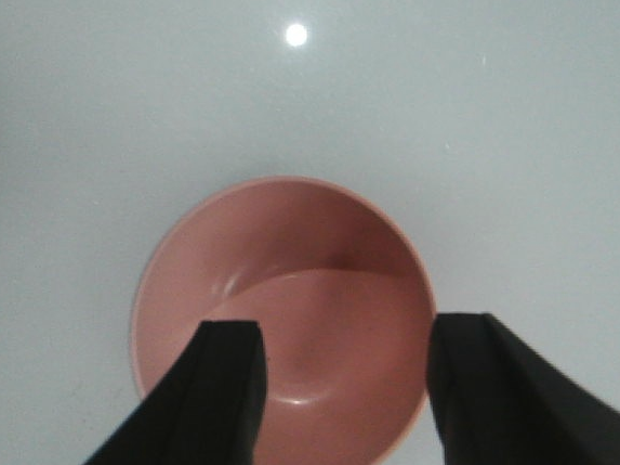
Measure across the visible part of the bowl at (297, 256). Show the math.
Physical span ≈ 13.9 cm
Opposite edges: (171, 230), (412, 423)
Apparent span = sqrt((412 - 171)^2 + (423 - 230)^2) = 309 px
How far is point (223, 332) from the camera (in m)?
0.10
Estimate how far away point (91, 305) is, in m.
0.30
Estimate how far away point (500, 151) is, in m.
0.30
